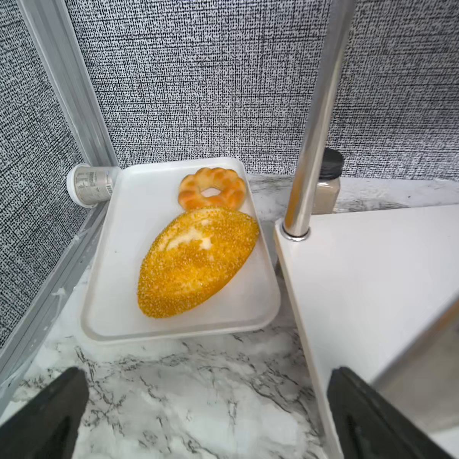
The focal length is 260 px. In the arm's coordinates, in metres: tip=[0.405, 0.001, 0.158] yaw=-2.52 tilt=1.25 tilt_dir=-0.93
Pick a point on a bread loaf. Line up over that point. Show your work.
Bread loaf: at (196, 261)
Spot straight below the gripper: (213, 445)
Offset right in the image ≈ -0.012 m
Offset up in the image ≈ 0.135 m
Image right, in the arm's axes = (cos(yaw), sin(yaw)) = (cos(-2.52), sin(-2.52)) = (-0.813, -0.582)
Image up, in the arm's axes = (-sin(yaw), cos(yaw)) = (0.582, -0.813)
Move = offset right × image right + offset up × image up = -0.012 × (-0.813, -0.582) + 0.135 × (0.582, -0.813) = (0.088, -0.103) m
Goal = tip + move = (0.405, 0.001) + (0.088, -0.103) = (0.493, -0.102) m
Distance to move = √(0.088² + (-0.103)²) = 0.135 m
Lined up to begin with (within 0.02 m)? 0.135 ≥ 0.02, so no
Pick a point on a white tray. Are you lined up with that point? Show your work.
White tray: at (106, 258)
Spot straight below the gripper: (213, 445)
Offset right in the image ≈ -0.134 m
Offset up in the image ≈ 0.182 m
Image right, in the arm's axes = (cos(yaw), sin(yaw)) = (cos(-2.52), sin(-2.52)) = (-0.813, -0.582)
Image up, in the arm's axes = (-sin(yaw), cos(yaw)) = (0.582, -0.813)
Move = offset right × image right + offset up × image up = -0.134 × (-0.813, -0.582) + 0.182 × (0.582, -0.813) = (0.215, -0.070) m
Goal = tip + move = (0.405, 0.001) + (0.215, -0.070) = (0.620, -0.069) m
Distance to move = √(0.215² + (-0.070)²) = 0.226 m
Lined up (within 0.02 m)? 0.226 ≥ 0.02, so no
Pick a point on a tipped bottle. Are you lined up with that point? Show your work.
Tipped bottle: at (89, 186)
Spot straight below the gripper: (213, 445)
Offset right in the image ≈ -0.191 m
Offset up in the image ≈ 0.312 m
Image right, in the arm's axes = (cos(yaw), sin(yaw)) = (cos(-2.52), sin(-2.52)) = (-0.813, -0.582)
Image up, in the arm's axes = (-sin(yaw), cos(yaw)) = (0.582, -0.813)
Move = offset right × image right + offset up × image up = -0.191 × (-0.813, -0.582) + 0.312 × (0.582, -0.813) = (0.337, -0.142) m
Goal = tip + move = (0.405, 0.001) + (0.337, -0.142) = (0.742, -0.141) m
Distance to move = √(0.337² + (-0.142)²) = 0.366 m
Lined up (within 0.02 m)? 0.366 ≥ 0.02, so no
